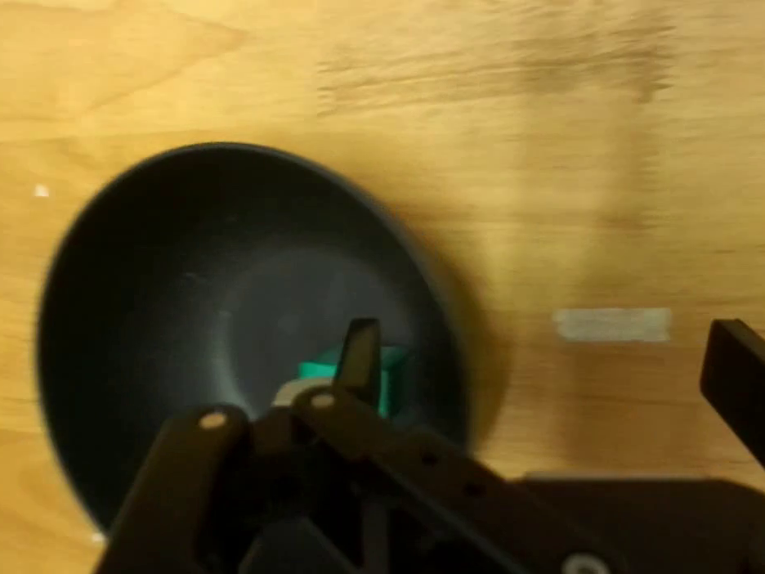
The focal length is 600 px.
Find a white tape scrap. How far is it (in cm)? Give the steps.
Location: (585, 324)
Endpoints: (556, 325), (669, 325)
Span in pixels = 669 − 556 = 113 px
Actual span ≈ 4.1 cm
Depth = focal length × actual span ÷ span in pixels = 600 × 4.1 ÷ 113 = 21.8 cm
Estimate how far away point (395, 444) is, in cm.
9.4
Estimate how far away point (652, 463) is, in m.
0.231
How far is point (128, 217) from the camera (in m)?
0.227
